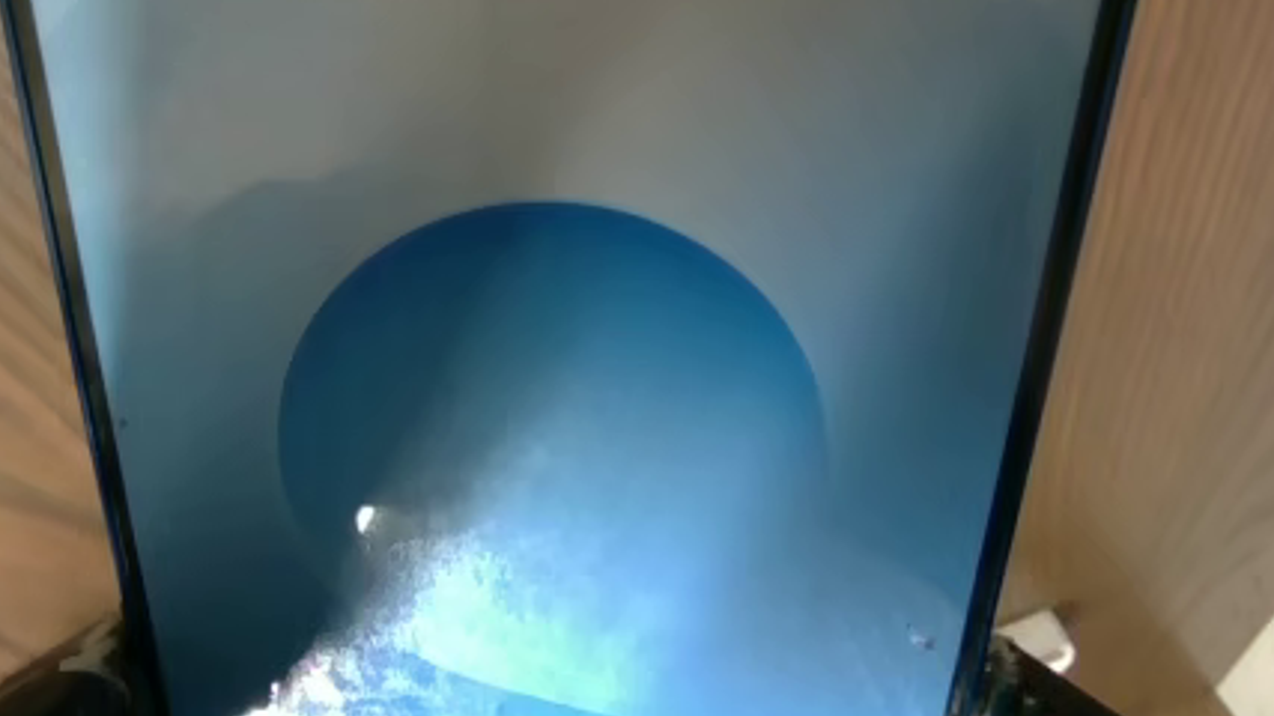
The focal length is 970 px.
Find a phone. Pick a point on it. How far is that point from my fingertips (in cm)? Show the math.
Where the fingertips would meet: pixel (553, 693), depth: about 9.5 cm
Phone: pixel (565, 120), depth: about 6.9 cm
Ahead = object depth - fingertip depth = 6.9 - 9.5 = -2.6 cm
Right of the fingertips: about 0.1 cm
Down from the fingertips: about -5.0 cm
Straight-line distance = sqrt(ahead^2 + right^2 + down^2) = sqrt((-2.6)^2 + 0.1^2 + (-5.0)^2) = 5.6 cm
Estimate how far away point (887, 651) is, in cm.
8.6
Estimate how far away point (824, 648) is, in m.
0.086
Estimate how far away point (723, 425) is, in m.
0.078
